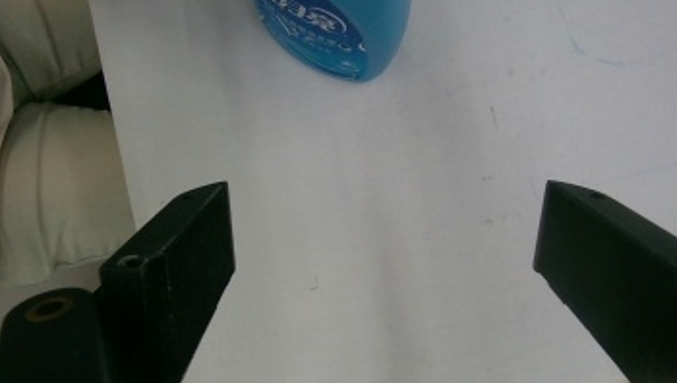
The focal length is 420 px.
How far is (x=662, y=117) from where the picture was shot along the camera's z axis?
0.871ft

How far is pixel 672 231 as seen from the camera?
261 millimetres

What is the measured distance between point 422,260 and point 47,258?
34.8 cm

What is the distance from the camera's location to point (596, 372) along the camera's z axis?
0.255 meters

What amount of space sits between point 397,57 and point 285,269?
152 mm

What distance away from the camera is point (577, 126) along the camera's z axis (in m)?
0.265

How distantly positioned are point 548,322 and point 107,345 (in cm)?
26.1

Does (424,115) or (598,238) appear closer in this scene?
(598,238)

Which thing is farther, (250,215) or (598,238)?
(250,215)

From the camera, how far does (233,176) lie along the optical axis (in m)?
0.264

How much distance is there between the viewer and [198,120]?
0.874 feet

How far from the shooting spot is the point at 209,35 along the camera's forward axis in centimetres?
27.0

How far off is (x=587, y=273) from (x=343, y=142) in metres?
0.192

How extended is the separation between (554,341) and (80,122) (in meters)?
0.449

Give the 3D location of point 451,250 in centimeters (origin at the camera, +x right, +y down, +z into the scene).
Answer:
(7.0, 3.6, 26.0)

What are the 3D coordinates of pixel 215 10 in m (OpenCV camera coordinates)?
(-0.080, -0.118, 0.271)

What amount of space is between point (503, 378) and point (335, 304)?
11.1 centimetres

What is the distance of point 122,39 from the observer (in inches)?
10.65

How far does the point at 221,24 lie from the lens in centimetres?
27.1

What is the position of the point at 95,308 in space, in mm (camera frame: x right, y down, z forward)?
(-37, 18, 66)

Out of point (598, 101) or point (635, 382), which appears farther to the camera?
point (598, 101)
